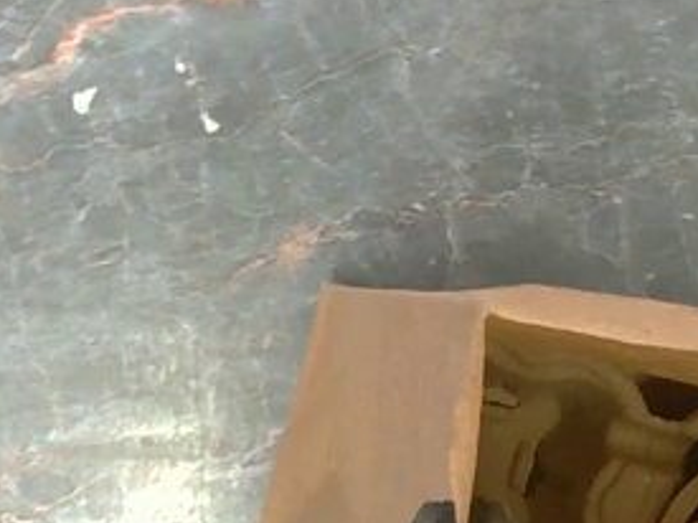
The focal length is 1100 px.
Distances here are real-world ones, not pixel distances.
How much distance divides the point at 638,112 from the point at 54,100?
8.91 inches

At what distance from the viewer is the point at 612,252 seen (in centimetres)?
43.7

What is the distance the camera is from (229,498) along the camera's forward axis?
43.0cm

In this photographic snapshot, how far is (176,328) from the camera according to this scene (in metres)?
0.434

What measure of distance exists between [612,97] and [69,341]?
233mm

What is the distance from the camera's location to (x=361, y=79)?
441 millimetres

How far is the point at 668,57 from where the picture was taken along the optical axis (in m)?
0.442

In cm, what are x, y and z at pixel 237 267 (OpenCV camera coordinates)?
(-4.2, 0.4, 43.6)

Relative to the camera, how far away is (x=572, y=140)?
0.440 m

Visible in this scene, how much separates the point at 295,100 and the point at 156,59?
2.15 inches

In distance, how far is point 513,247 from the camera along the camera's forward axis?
1.433ft

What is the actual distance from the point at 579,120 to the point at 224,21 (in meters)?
0.143

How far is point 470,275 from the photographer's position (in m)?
0.436

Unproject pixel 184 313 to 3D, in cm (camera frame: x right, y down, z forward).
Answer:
(-6.2, 2.1, 43.5)

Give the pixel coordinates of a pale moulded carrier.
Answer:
(602,476)
